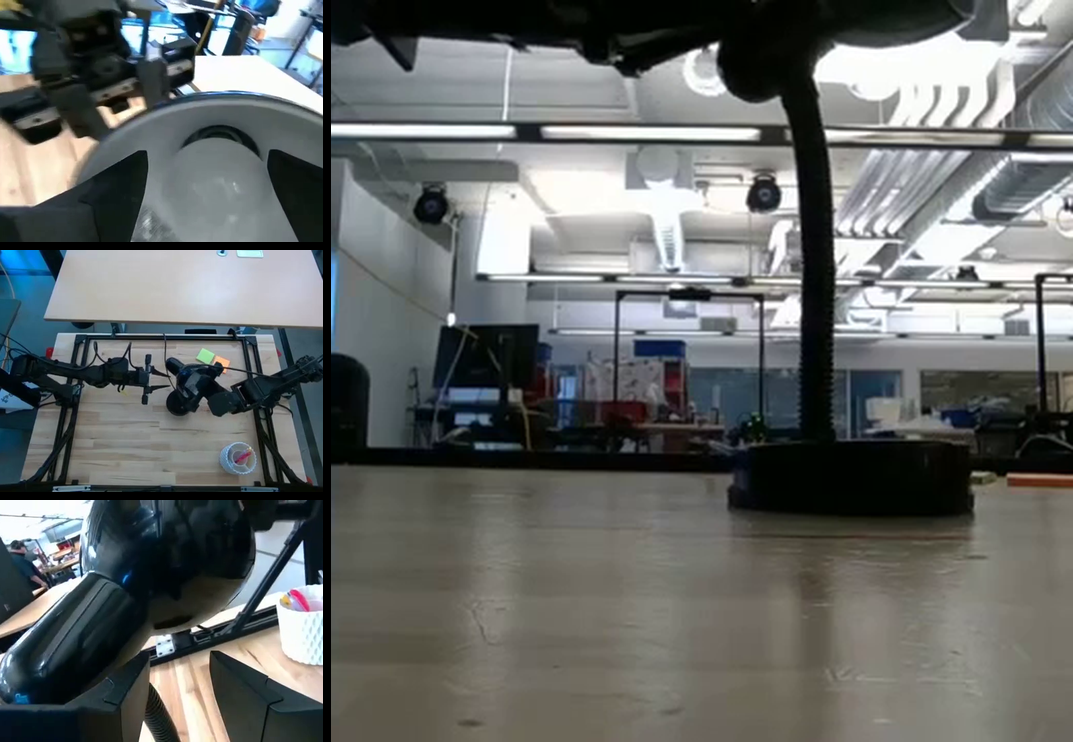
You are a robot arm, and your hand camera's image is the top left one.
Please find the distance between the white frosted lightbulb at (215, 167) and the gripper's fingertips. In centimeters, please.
2.8cm

